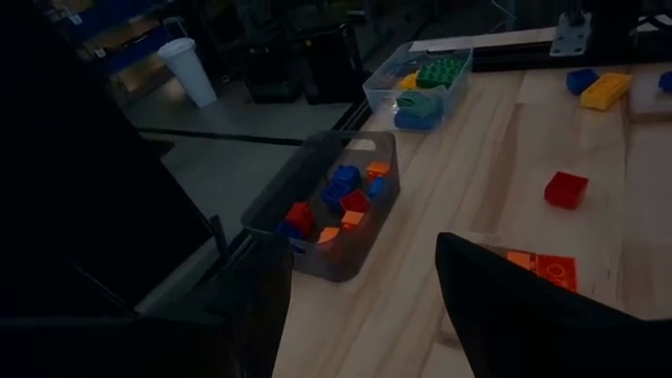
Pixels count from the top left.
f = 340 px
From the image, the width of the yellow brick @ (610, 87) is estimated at 3.7 centimeters.
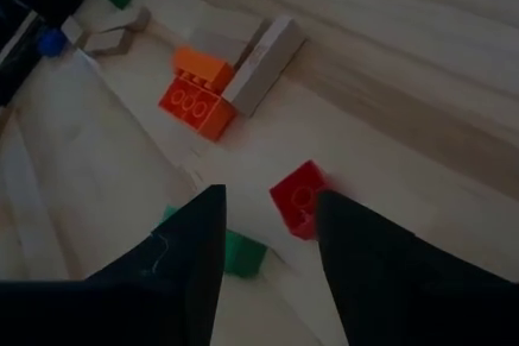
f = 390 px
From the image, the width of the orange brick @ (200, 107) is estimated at 3.1 centimeters.
